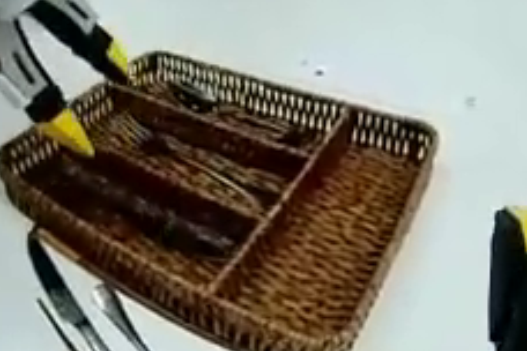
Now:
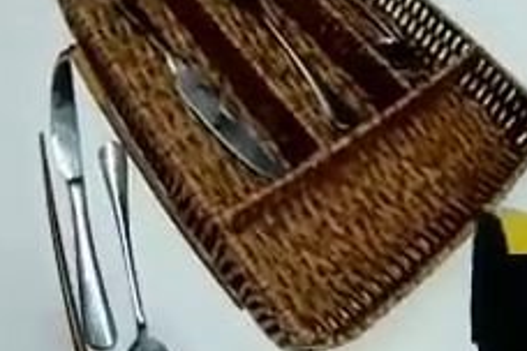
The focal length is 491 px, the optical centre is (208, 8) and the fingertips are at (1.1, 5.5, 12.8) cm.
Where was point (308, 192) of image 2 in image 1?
[267, 260]
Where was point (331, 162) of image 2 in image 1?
[274, 229]
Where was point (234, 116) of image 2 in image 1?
[185, 230]
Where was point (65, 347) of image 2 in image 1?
out of view
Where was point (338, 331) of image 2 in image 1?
[343, 343]
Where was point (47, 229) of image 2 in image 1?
out of view
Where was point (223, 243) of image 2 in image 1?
[220, 312]
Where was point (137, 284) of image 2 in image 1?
out of view
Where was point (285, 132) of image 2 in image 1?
[229, 225]
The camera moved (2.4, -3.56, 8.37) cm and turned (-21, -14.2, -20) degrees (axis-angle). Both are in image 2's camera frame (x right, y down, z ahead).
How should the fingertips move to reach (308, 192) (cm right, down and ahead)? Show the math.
In image 1: (267, 260)
Lens distortion: too large to triangulate
Depth by eye ~ 30.4 cm
Right of the camera ~ 6.7 cm
Down from the camera ~ 12.2 cm
Offset = (right, down, depth) - fingertips = (6.7, 12.2, 30.4) - (1.1, 5.5, 12.8) = (5.6, 6.7, 17.6) cm
Would closing now pinch that exact spot? no
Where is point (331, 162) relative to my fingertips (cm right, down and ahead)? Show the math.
In image 1: (274, 229)
Lens distortion: too large to triangulate
Depth by eye ~ 29.4 cm
Right of the camera ~ 7.8 cm
Down from the camera ~ 9.8 cm
Offset = (right, down, depth) - fingertips = (7.8, 9.8, 29.4) - (1.1, 5.5, 12.8) = (6.7, 4.3, 16.6) cm
Would closing now pinch that exact spot? no
